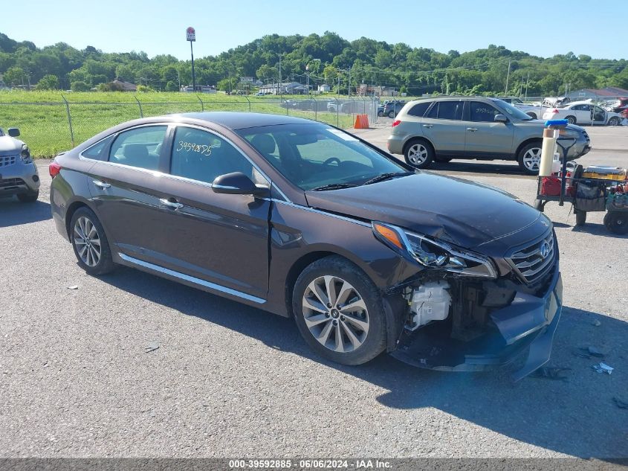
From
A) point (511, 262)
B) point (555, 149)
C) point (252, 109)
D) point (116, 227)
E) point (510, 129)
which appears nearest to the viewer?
point (511, 262)

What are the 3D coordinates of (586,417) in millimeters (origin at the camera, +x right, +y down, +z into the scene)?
(1575, 1047, 3168)

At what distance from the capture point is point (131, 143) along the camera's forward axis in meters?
5.23

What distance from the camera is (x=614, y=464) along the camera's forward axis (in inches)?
108

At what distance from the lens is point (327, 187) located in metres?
4.09

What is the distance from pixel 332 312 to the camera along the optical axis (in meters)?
3.70

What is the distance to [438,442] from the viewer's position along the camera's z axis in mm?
2955

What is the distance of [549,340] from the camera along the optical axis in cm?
352

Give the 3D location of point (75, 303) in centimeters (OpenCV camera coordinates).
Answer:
(-215, 62, 495)

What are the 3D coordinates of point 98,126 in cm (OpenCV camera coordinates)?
(-1074, -540, 2733)

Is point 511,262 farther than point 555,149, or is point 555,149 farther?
point 555,149

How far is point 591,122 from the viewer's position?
112 ft

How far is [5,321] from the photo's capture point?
4.59m

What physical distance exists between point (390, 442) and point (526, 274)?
1.41 meters

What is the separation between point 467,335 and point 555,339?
1.08 meters

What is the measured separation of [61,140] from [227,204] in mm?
19805

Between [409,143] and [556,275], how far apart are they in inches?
415

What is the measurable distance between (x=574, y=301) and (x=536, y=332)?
1.68 metres

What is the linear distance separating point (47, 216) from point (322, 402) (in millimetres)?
6893

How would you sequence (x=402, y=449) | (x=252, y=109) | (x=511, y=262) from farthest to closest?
1. (x=252, y=109)
2. (x=511, y=262)
3. (x=402, y=449)

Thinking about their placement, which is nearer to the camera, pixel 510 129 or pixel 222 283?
pixel 222 283

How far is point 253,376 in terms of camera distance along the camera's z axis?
3.68 meters

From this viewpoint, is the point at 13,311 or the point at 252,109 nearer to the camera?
the point at 13,311
